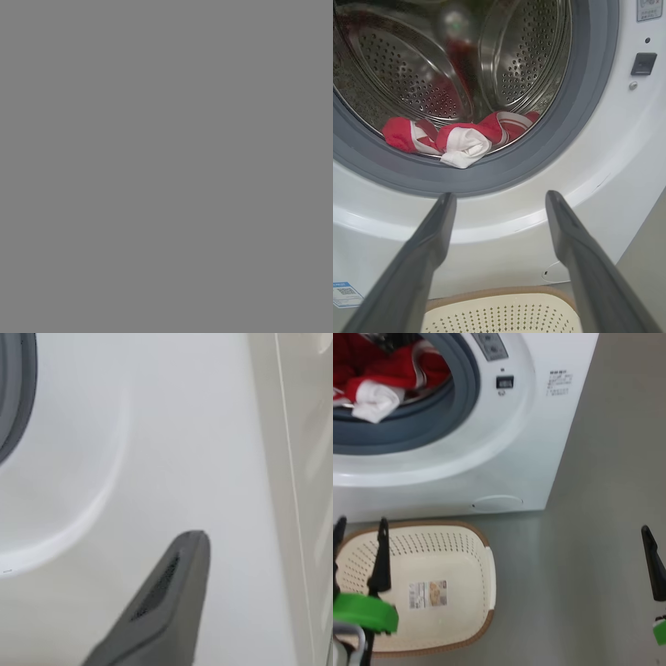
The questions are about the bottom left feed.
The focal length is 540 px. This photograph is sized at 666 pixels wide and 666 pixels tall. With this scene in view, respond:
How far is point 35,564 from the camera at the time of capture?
1.436ft

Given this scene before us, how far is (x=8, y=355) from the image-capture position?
1.102 feet

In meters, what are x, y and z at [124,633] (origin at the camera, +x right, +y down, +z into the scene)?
(-0.005, 0.018, 0.080)

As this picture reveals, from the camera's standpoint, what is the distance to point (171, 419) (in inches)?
11.85

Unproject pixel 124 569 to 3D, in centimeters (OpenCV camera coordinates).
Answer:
(-2.7, 4.9, 40.3)

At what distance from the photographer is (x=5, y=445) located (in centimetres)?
39.5

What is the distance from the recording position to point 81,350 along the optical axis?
31.6cm

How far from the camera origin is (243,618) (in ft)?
1.288

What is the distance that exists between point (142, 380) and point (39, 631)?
0.934ft

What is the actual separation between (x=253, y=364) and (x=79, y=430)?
13.3 cm

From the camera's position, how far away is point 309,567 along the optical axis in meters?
0.409

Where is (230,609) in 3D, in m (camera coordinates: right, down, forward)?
(0.045, 0.077, 0.391)

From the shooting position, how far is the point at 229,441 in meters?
0.295

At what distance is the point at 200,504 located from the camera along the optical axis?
0.334 m

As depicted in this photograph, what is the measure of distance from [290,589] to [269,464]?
108 mm

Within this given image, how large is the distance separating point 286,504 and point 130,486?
96mm
